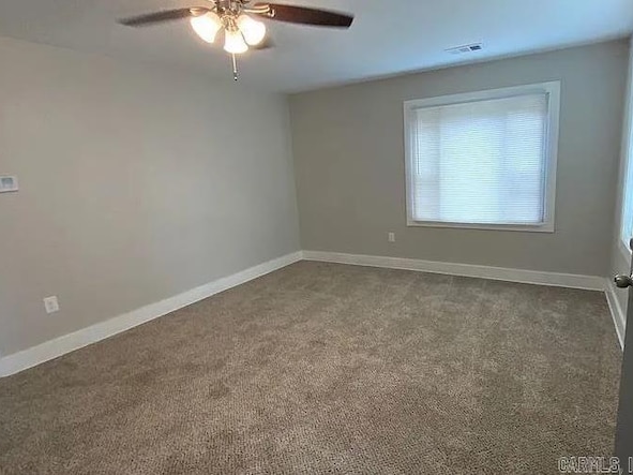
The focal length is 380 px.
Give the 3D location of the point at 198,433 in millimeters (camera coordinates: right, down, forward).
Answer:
(-617, 1025, 2002)

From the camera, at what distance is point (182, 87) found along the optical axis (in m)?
3.76

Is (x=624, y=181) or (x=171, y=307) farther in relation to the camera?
(x=171, y=307)

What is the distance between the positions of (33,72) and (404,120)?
11.4 feet

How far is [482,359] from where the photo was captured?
2.57 meters

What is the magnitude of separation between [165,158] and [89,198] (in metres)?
0.82

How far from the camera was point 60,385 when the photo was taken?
254cm

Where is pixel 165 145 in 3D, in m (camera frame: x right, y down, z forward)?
(-1.45, -0.88, 3.66)

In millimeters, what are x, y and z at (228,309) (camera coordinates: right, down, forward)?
(-860, 701, 3743)

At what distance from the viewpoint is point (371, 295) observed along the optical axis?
154 inches

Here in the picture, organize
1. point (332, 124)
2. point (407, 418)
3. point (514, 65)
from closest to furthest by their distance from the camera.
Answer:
point (407, 418) < point (514, 65) < point (332, 124)

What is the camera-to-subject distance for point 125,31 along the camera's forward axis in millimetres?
2579

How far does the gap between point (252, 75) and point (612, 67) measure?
3.25m

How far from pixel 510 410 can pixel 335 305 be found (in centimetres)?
188

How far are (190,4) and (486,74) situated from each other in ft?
9.70

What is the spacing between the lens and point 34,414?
7.34 feet

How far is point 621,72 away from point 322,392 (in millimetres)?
3593

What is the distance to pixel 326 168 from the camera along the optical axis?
5092 millimetres

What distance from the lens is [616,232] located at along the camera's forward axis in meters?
3.36

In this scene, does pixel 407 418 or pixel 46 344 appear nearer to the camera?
pixel 407 418

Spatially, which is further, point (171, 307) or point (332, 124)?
point (332, 124)

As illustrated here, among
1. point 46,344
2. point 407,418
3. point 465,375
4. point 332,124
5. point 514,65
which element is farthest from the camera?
point 332,124

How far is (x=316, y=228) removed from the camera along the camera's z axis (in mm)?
5376
